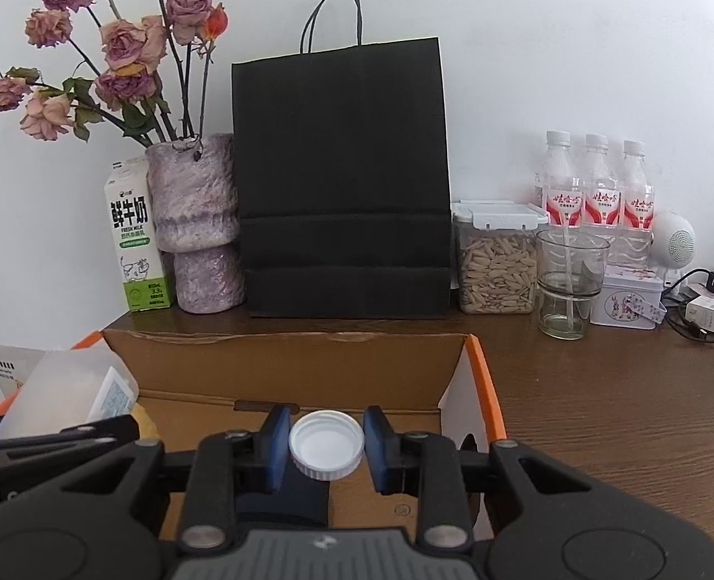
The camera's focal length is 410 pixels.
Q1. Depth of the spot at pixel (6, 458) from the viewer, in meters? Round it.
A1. About 0.08 meters.

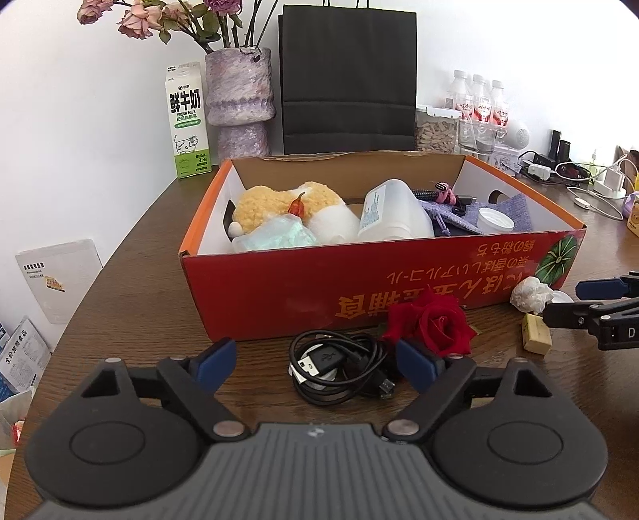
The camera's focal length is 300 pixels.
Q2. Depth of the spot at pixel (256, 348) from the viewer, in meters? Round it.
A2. About 0.19 meters.

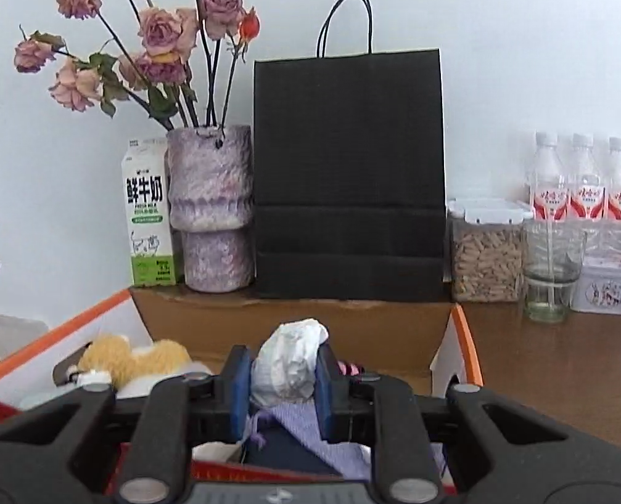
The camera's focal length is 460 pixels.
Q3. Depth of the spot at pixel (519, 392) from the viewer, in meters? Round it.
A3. About 0.37 meters.

